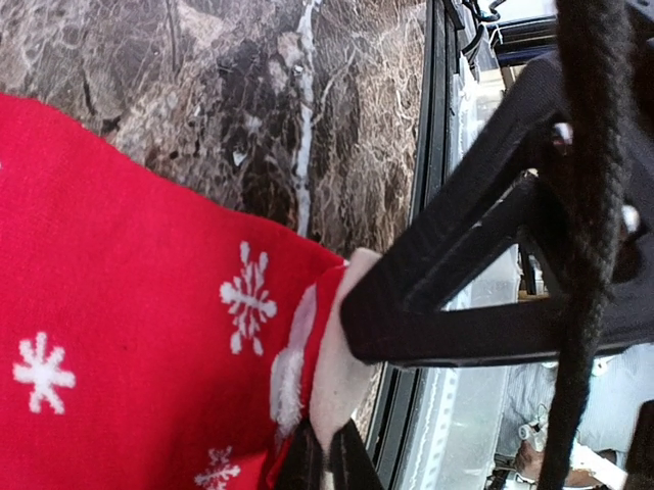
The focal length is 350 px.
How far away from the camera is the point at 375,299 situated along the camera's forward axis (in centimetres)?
7.8

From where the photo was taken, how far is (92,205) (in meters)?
0.047

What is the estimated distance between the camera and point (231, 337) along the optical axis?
0.070m

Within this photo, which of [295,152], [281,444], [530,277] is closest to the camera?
[281,444]

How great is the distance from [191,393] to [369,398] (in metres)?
0.093

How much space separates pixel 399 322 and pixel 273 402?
37 millimetres

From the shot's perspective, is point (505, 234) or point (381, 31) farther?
point (381, 31)

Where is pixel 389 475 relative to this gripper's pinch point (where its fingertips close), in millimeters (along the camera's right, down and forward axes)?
(34, 66, 61)

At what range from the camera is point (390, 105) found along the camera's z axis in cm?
15.6

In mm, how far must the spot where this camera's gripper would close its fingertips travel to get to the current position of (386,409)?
70

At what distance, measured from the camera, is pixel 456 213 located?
0.069 m

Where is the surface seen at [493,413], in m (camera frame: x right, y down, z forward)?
(0.241, 0.232, 0.408)

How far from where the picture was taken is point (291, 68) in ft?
0.329

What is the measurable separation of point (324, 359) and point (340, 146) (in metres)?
0.074

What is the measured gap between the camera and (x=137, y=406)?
0.168 ft

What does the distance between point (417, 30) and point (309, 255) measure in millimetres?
198

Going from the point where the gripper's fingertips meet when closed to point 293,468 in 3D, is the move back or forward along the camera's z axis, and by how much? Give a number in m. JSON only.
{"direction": "back", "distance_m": 0.028}

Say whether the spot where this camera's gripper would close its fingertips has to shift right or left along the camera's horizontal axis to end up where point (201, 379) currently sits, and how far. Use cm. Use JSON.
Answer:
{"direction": "left", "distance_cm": 2.5}

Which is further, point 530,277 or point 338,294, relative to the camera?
point 530,277

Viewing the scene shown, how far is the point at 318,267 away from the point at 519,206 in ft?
0.181

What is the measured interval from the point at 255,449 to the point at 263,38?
0.112m

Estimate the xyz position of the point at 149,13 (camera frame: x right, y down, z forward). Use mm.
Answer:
(-38, -53, 61)

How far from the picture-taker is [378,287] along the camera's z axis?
0.256 ft

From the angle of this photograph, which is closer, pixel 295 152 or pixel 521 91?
pixel 521 91

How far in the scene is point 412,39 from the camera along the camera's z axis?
192mm

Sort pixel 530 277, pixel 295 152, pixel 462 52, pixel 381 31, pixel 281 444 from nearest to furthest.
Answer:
pixel 281 444, pixel 295 152, pixel 381 31, pixel 462 52, pixel 530 277

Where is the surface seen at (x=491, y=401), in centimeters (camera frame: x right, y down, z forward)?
(21.7, 19.6, 37.7)
